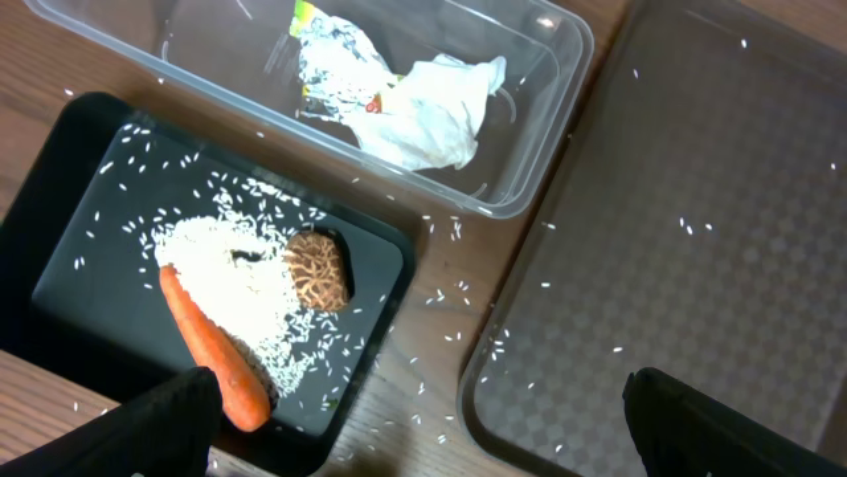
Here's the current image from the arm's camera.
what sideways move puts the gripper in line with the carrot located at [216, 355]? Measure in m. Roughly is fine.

Probably 0.15 m to the left.

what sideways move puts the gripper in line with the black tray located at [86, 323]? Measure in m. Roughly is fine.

Probably 0.26 m to the left.

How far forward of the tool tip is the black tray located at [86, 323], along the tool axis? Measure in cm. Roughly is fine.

Around 20 cm forward.

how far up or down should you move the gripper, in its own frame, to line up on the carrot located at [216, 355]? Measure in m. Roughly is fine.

The gripper should go 0.14 m down.

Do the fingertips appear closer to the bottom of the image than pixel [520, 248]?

Yes.

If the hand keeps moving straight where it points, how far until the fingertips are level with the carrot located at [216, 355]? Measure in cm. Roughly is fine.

That'd be 17 cm.

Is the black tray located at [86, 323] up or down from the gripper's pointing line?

It's down.

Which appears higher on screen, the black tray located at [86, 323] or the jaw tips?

The black tray located at [86, 323] is higher in the frame.

